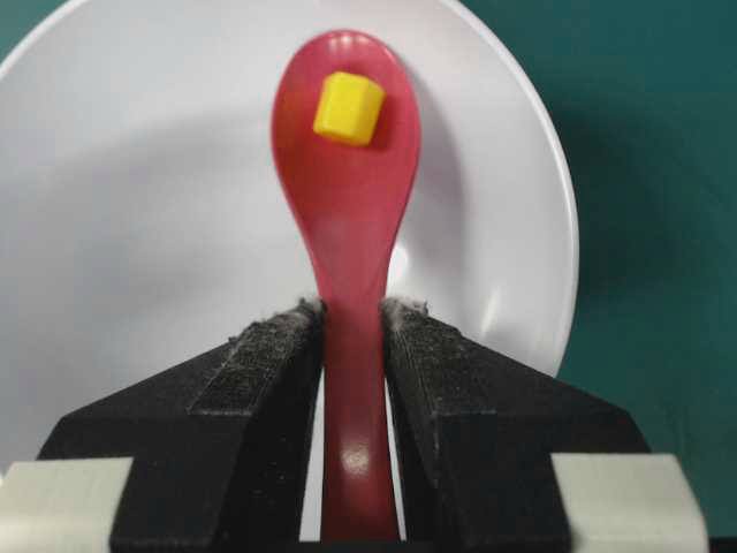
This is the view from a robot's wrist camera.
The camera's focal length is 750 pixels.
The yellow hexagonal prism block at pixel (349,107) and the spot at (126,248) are 8.8 cm apart.
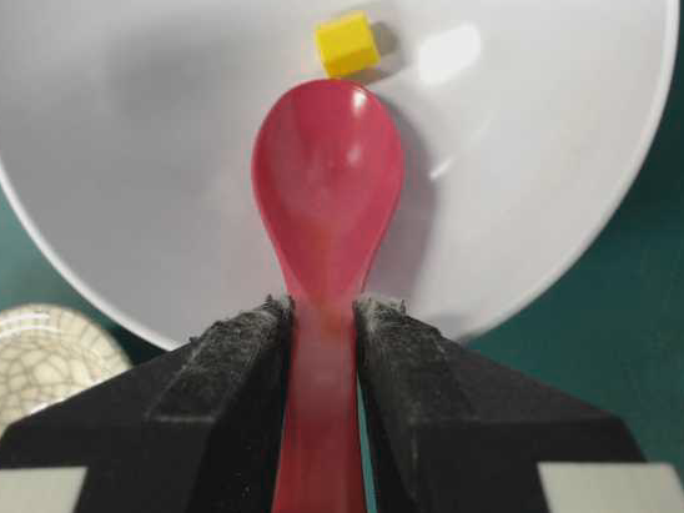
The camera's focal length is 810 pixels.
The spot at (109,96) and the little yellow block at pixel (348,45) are 6.3 cm apart.
